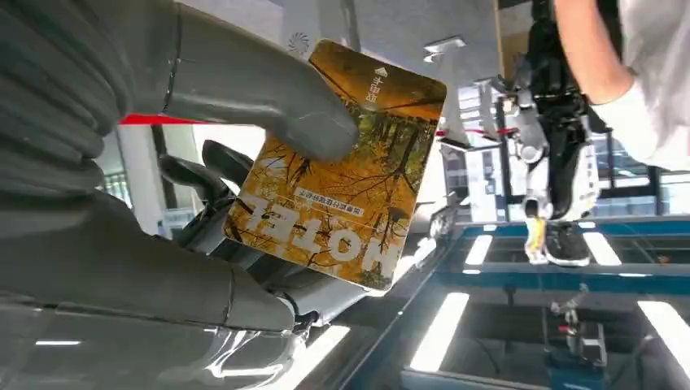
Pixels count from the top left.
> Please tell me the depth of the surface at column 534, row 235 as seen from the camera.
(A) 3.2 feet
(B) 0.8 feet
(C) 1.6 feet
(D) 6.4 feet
(D) 6.4 feet
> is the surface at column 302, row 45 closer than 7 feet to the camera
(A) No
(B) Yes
(B) Yes
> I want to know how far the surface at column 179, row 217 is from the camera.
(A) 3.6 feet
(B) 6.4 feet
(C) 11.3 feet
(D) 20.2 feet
(C) 11.3 feet
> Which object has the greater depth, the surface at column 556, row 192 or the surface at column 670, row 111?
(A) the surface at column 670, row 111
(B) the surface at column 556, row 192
(B) the surface at column 556, row 192
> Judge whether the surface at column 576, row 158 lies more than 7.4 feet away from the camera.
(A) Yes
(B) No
(B) No
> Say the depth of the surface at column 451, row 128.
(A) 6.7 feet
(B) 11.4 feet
(B) 11.4 feet
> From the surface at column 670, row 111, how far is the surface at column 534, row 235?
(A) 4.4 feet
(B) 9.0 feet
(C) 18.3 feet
(A) 4.4 feet
